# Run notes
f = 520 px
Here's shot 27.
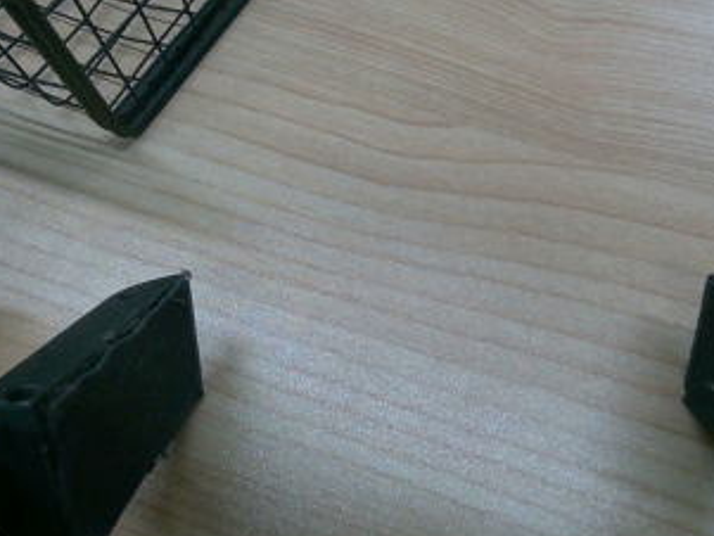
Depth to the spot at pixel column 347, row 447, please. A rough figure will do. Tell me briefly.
About 93 mm.
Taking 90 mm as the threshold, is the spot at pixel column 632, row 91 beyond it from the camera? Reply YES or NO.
YES.
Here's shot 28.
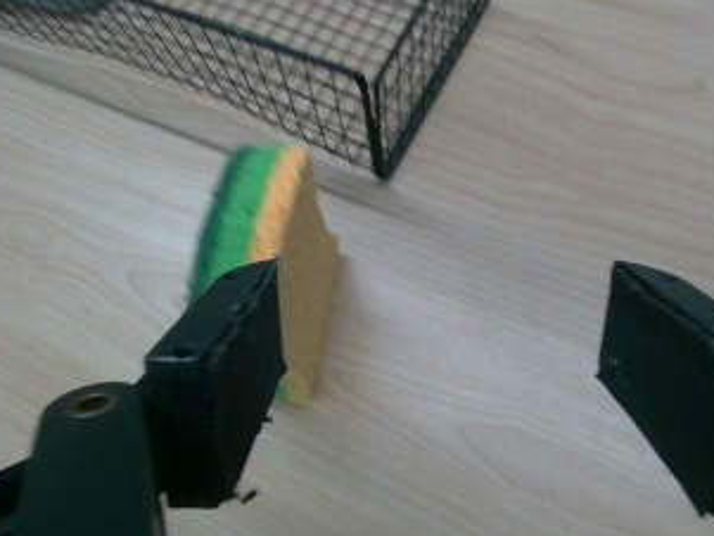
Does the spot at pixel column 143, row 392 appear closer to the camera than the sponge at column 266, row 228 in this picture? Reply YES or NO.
YES.
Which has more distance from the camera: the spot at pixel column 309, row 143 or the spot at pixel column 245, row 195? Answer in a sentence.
The spot at pixel column 309, row 143 is further.
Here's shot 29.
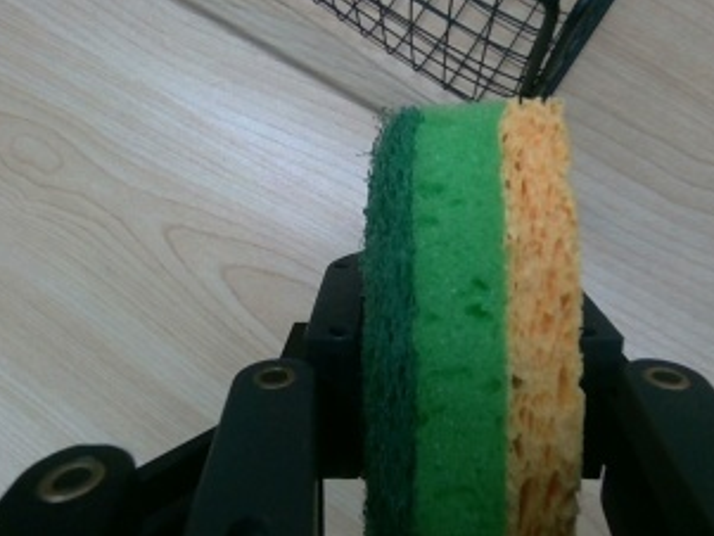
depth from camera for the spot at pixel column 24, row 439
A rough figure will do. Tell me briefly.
197 mm.
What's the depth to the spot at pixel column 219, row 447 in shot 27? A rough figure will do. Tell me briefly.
Approximately 95 mm.
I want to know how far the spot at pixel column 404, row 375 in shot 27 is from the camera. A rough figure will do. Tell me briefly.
Maybe 97 mm.
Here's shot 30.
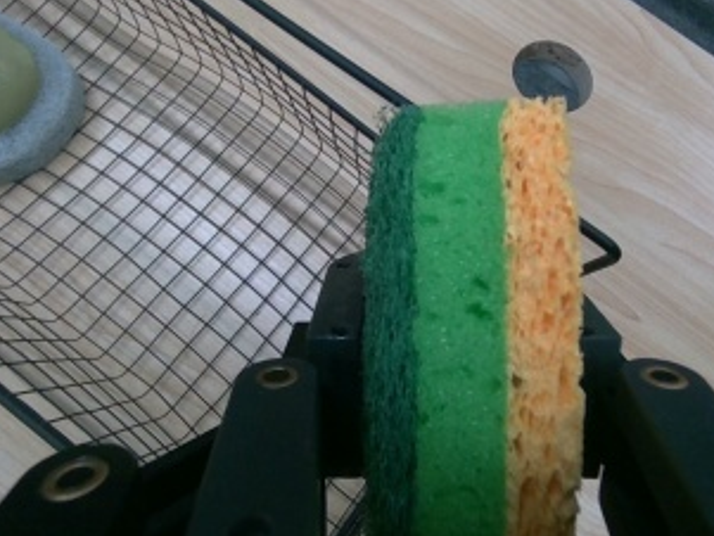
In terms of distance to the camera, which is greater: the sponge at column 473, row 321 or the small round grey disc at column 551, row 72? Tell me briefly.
Farther: the small round grey disc
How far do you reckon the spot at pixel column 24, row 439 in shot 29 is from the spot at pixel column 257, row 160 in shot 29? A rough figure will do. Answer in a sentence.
They're about 133 mm apart.
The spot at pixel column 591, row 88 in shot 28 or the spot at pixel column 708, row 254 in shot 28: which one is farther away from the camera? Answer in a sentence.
That's the spot at pixel column 591, row 88 in shot 28.
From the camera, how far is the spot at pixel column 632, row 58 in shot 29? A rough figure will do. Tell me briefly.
Roughly 189 mm from the viewpoint.
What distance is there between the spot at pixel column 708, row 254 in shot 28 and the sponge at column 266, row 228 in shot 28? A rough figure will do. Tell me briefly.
Roughly 209 mm.
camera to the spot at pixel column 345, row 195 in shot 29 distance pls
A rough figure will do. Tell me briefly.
Maybe 196 mm.
